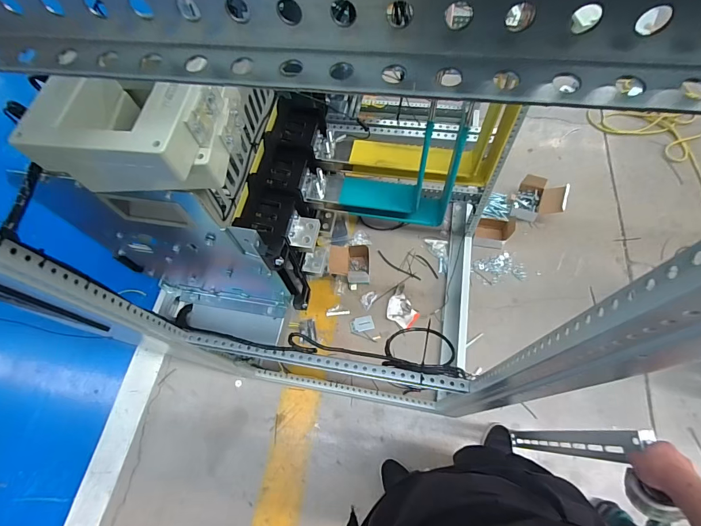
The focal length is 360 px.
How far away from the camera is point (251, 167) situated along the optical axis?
616mm

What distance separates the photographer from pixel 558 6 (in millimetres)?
116

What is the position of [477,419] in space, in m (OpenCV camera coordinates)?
(0.441, 0.544, 1.259)

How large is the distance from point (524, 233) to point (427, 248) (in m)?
0.433

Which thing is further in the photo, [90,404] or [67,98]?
[90,404]

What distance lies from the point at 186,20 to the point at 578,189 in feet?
6.326

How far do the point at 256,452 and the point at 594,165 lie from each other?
6.130 ft

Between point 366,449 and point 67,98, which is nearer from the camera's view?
point 67,98

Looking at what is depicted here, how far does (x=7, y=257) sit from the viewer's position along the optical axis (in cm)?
43.4

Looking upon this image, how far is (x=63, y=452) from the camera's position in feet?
4.194

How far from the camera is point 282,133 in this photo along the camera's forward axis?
67.6 cm

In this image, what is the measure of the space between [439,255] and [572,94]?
4.638 ft

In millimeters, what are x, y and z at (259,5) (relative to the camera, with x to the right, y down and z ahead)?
(-33, -93, 131)

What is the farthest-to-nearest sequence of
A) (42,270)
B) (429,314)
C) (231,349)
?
(429,314)
(231,349)
(42,270)

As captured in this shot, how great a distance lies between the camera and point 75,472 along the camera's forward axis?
1267 millimetres

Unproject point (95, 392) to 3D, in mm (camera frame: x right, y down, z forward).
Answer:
(-941, 479, 1337)

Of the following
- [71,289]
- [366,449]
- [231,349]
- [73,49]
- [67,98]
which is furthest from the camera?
[366,449]

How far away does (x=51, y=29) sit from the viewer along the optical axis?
154mm

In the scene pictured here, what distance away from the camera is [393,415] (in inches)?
50.10

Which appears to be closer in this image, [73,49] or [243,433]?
[73,49]

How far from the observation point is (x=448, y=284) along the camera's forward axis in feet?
4.760

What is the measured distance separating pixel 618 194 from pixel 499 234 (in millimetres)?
627

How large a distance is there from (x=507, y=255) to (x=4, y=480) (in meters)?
1.982
